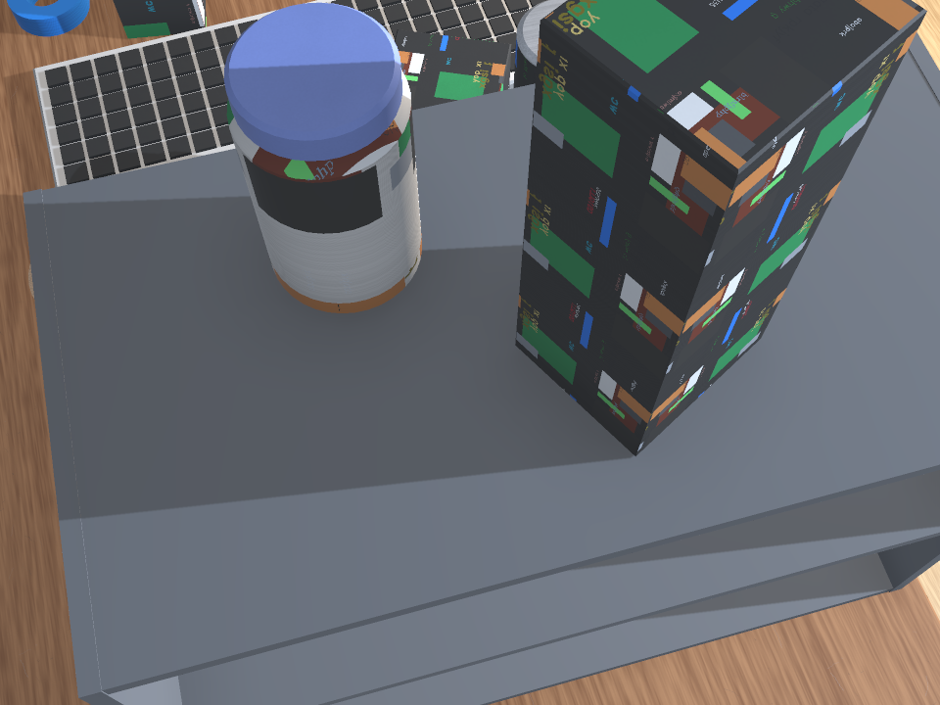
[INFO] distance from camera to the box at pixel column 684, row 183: 287 mm
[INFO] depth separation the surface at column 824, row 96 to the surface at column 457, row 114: 234 mm
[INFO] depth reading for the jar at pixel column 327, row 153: 366 mm
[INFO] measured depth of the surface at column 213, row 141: 826 mm
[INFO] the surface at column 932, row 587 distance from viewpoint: 1365 mm
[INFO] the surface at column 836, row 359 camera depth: 455 mm
